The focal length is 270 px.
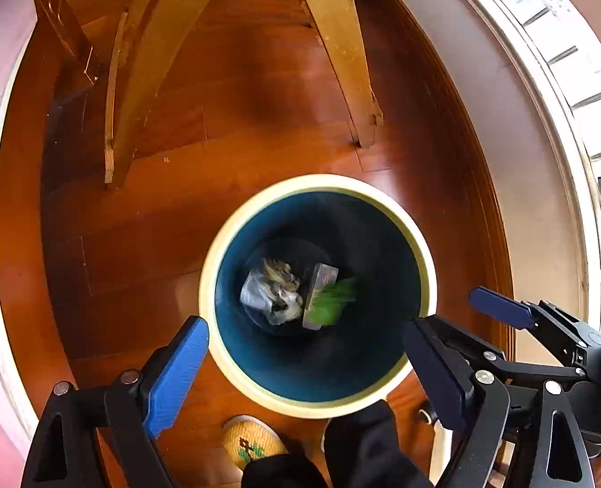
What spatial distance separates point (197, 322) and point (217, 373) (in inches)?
15.66

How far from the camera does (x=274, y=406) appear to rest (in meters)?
0.201

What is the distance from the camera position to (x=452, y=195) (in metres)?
0.542

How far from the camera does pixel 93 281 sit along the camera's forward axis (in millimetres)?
369

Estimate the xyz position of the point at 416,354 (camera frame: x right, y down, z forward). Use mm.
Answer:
(45, 43, 93)

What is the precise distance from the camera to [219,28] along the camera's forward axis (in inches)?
17.90

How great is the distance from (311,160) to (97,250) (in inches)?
16.31

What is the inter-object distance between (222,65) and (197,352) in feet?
1.800

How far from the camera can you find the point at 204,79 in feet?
1.435

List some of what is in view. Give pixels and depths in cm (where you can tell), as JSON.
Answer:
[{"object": "round bin", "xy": [425, 273]}, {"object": "wooden floor", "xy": [250, 101], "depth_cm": 45.4}]

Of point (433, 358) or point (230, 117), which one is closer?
point (433, 358)

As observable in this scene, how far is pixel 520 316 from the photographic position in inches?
5.33

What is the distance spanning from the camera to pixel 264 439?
388mm

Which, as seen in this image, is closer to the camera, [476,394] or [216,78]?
[476,394]

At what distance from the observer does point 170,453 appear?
1.227 ft

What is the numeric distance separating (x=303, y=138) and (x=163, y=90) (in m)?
0.295

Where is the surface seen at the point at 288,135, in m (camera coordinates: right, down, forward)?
(-0.023, -0.196, 0.465)
